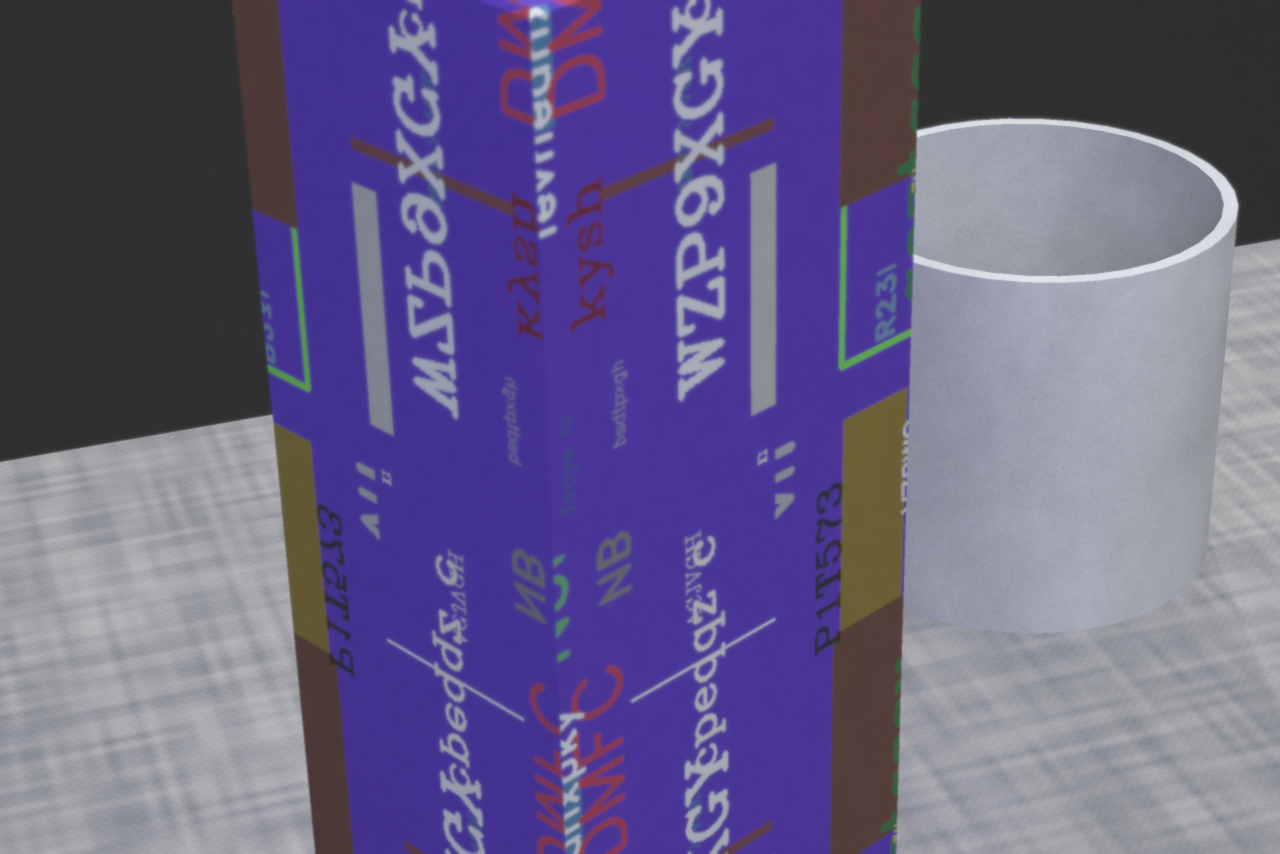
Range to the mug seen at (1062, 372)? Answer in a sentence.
I'd say 56.9 cm.
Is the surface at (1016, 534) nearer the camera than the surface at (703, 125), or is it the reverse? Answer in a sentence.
The surface at (703, 125) sits closer.
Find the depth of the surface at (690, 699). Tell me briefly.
42.4 cm.
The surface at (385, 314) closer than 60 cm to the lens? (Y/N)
Y.
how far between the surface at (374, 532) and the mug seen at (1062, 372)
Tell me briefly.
19.7 cm or so.
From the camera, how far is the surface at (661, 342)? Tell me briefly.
Approximately 39.1 cm.
